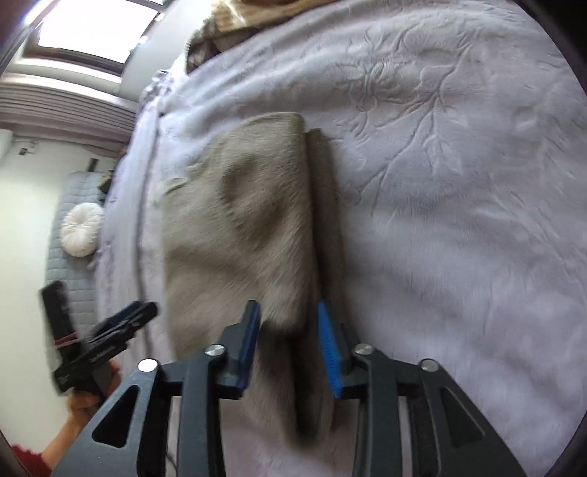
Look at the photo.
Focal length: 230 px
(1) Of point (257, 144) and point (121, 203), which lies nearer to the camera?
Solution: The nearer one is point (257, 144).
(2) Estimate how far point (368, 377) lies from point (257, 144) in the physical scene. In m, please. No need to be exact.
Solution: Best guess: 0.17 metres.
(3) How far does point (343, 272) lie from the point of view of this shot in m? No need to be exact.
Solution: Somewhere near 0.15 metres.
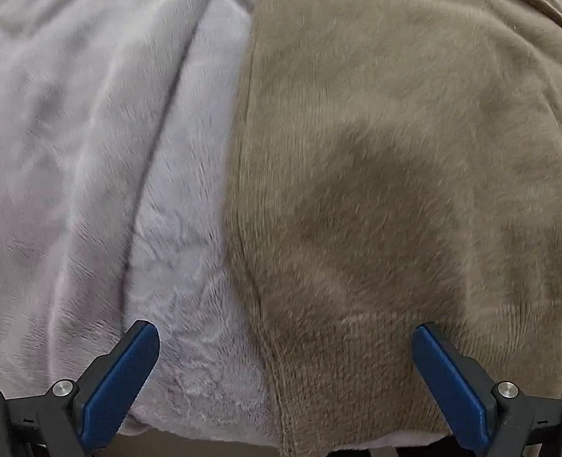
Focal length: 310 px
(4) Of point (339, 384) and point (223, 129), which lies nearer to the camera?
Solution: The nearer one is point (339, 384).
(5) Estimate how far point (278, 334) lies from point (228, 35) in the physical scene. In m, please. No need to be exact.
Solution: Best guess: 0.16 metres.
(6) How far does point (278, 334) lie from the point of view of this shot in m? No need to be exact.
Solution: Somewhere near 0.11 metres.
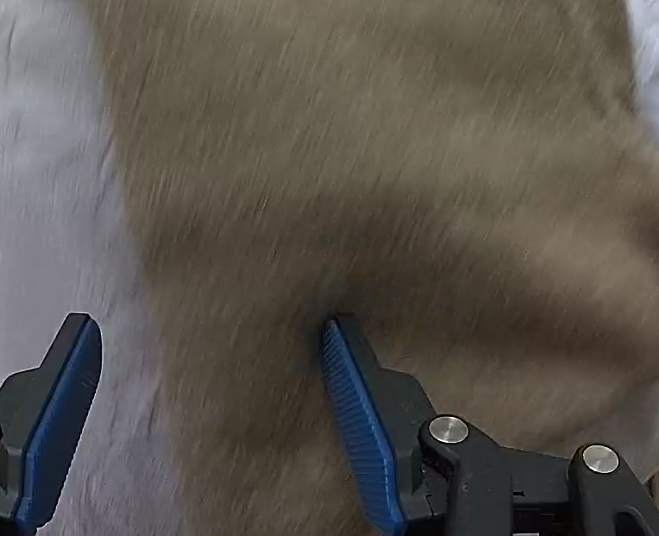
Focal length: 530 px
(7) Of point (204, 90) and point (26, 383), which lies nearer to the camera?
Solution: The nearer one is point (26, 383).
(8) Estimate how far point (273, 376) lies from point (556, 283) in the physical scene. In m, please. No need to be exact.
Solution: Best guess: 0.09 metres.
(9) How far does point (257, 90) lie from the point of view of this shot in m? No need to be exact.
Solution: Somewhere near 0.12 metres.
